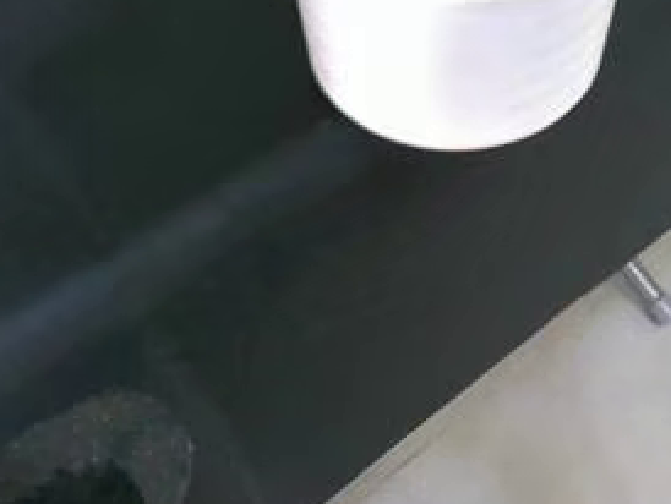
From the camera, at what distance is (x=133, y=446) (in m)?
0.090

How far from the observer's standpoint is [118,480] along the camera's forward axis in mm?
84

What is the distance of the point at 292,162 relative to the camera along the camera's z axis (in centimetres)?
24.3

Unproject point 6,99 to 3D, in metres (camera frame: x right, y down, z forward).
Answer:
(-0.074, -0.034, 0.236)

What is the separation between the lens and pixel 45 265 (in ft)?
0.771

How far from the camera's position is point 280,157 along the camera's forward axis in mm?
243

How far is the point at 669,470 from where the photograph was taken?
0.901m

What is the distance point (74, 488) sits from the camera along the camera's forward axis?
0.262 feet

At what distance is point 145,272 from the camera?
239 mm

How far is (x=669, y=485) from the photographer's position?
893 mm

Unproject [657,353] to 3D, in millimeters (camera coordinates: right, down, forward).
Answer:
(322, 102, 972)
